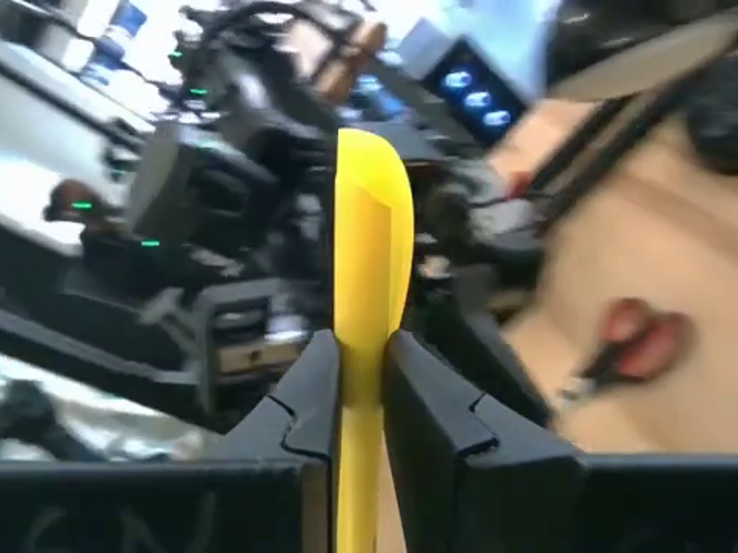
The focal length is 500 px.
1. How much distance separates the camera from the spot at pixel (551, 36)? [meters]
0.313 m or so.
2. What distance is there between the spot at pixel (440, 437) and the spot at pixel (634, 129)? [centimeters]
About 57.9 cm, straight-line.
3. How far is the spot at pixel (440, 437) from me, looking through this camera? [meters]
It's about 0.071 m away.
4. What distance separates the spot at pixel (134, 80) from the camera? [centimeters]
The spot at pixel (134, 80) sits about 317.5 cm away.
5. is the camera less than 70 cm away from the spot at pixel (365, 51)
No.
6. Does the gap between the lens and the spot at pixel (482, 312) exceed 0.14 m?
Yes.
